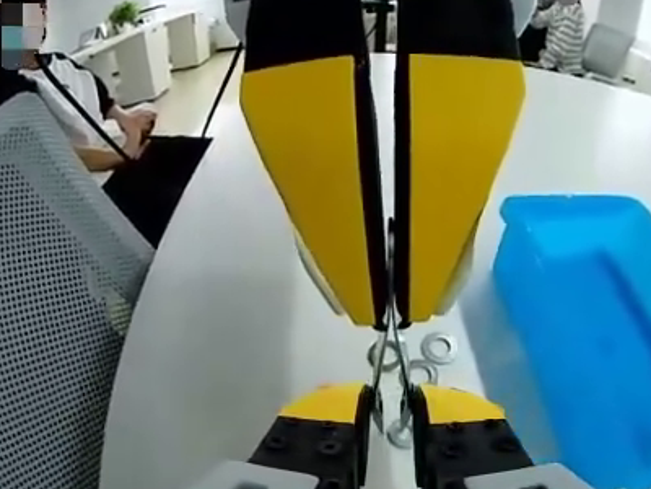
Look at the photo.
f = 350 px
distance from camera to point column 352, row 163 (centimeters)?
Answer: 5.4 cm
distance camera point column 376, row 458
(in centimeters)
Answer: 13.1 cm
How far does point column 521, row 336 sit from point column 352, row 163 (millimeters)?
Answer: 161 mm
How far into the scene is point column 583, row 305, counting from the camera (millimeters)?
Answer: 170 mm
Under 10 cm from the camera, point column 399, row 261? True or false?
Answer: true
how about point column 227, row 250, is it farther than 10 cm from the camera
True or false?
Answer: true
